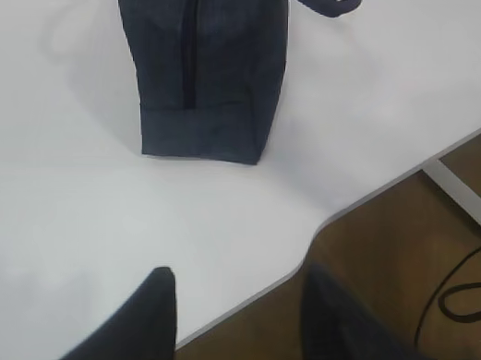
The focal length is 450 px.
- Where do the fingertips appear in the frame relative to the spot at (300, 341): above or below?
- The fingertips appear above the spot at (300, 341) in the frame.
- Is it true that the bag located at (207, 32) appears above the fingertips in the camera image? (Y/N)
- Y.
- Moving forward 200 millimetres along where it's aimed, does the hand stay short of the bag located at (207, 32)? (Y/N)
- Y
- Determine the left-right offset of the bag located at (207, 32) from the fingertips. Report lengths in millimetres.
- Maybe 23 millimetres to the left.
